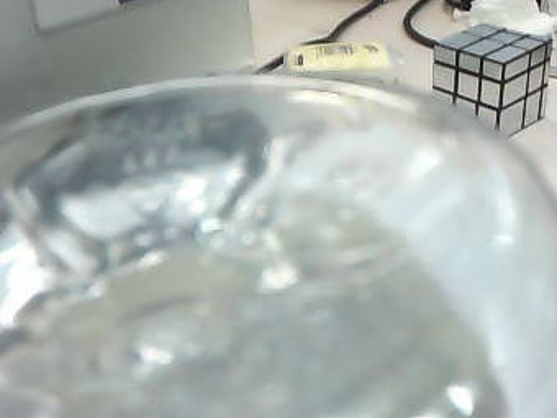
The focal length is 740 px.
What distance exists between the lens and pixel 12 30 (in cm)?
45.1

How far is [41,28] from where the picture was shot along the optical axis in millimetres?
465

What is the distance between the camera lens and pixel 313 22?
27.90 inches

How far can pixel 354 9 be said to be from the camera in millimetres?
737

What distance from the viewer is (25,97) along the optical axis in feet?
1.558

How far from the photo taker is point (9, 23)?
1.473 ft

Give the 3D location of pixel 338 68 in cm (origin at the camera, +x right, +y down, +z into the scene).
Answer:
(4.4, -10.4, 53.9)

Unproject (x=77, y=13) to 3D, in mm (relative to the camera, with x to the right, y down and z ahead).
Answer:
(-125, -123, 477)

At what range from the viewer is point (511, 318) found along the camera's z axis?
0.338 meters

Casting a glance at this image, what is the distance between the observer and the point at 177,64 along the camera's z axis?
0.559m

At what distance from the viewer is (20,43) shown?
0.458m

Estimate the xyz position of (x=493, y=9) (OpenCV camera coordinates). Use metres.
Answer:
(0.190, -0.177, 0.637)
